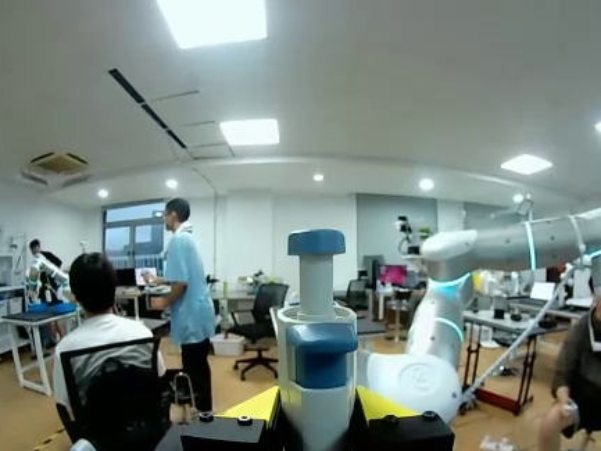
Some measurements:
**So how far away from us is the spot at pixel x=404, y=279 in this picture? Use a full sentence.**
From the look of it, the spot at pixel x=404, y=279 is 5.19 m from the camera.

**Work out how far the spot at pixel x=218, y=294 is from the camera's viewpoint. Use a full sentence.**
From the lens, the spot at pixel x=218, y=294 is about 4.05 m away.

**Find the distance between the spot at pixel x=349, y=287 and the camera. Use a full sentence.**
The spot at pixel x=349, y=287 is at a depth of 4.82 m.

